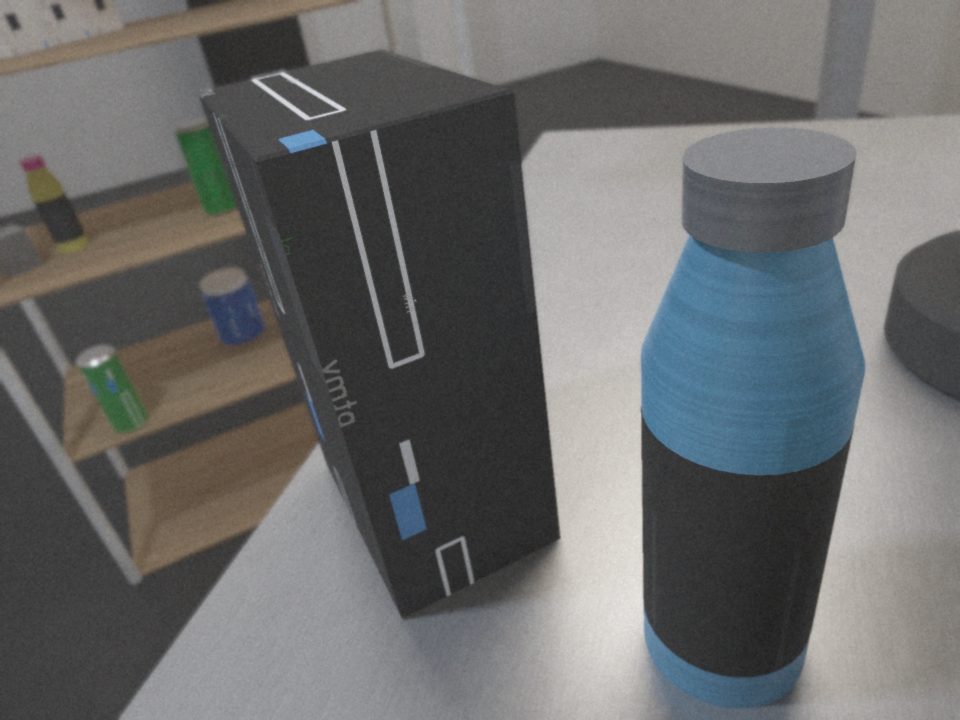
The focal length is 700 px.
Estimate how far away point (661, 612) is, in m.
0.19
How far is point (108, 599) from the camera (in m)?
1.16
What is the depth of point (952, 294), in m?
0.28
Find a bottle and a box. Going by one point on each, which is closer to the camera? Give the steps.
Bottle: pixel (747, 413), depth ≈ 13.8 cm
Box: pixel (403, 303), depth ≈ 17.8 cm
Compare the depths: 13.8 < 17.8
Closer: bottle
